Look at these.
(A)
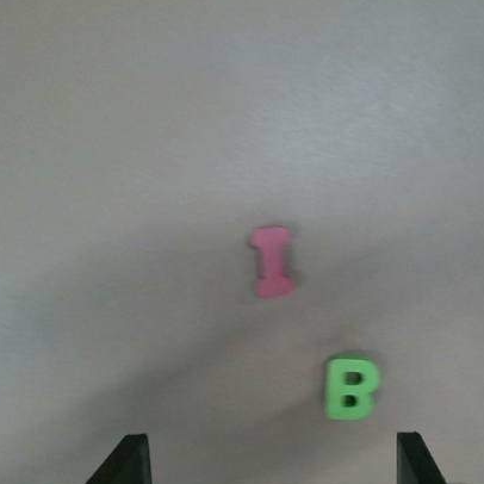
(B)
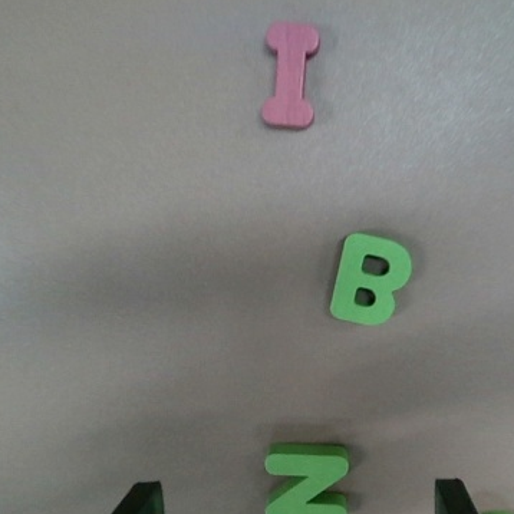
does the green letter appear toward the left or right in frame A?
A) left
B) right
B

